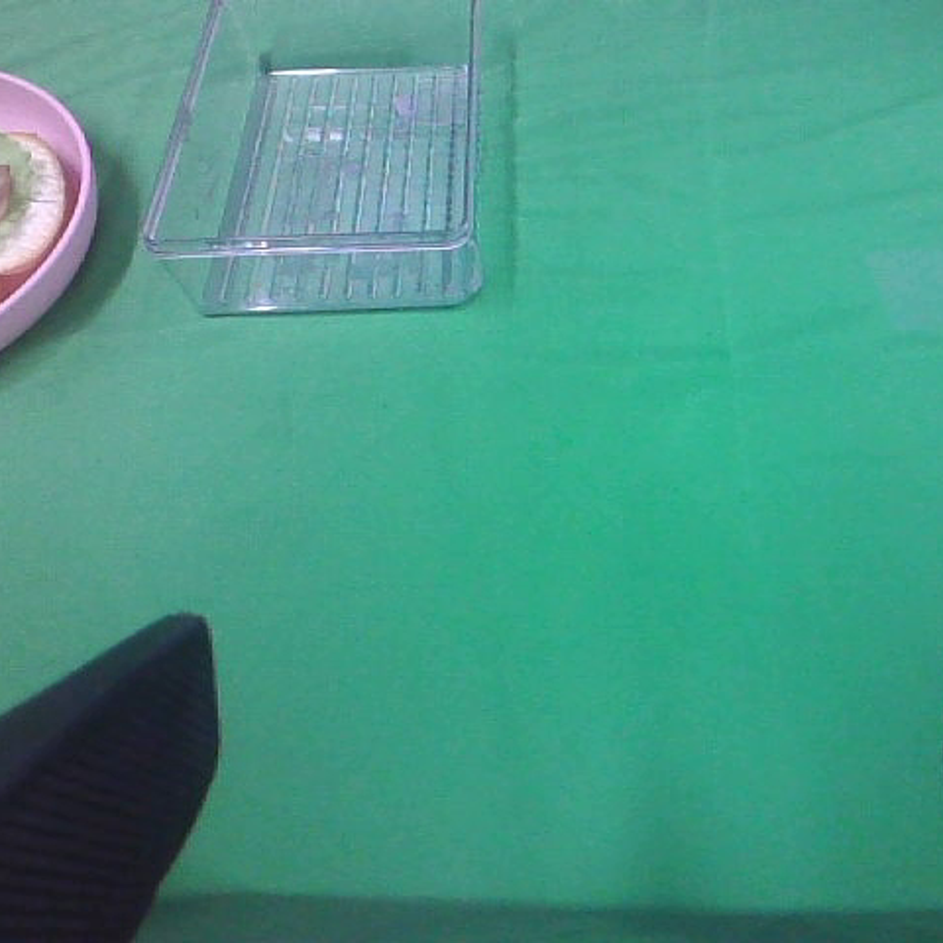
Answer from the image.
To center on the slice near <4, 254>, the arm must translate left.
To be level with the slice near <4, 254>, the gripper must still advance 32.7 centimeters.
